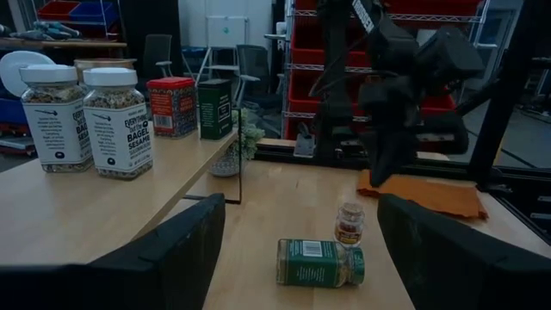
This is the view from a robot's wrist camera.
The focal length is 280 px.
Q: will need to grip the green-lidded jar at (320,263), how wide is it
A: About 0.053 metres
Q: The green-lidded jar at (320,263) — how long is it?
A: About 0.104 metres
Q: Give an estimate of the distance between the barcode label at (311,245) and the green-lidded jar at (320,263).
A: About 0.029 metres
